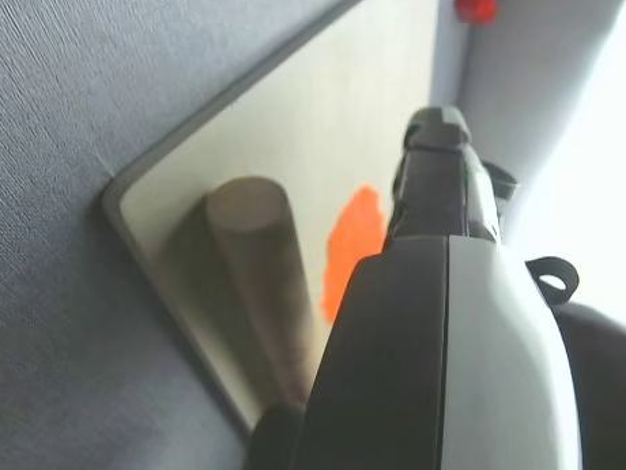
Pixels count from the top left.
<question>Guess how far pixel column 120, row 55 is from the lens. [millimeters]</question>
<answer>Roughly 122 millimeters</answer>
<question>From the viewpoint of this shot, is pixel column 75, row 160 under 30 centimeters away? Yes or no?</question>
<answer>Yes</answer>
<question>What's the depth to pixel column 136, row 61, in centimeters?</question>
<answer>Roughly 12.7 centimeters</answer>
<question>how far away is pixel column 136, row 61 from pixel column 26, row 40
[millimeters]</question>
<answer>Roughly 27 millimeters</answer>
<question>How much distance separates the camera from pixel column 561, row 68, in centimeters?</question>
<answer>Roughly 30.4 centimeters</answer>
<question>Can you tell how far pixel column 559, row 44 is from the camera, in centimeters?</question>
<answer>Roughly 29.4 centimeters</answer>
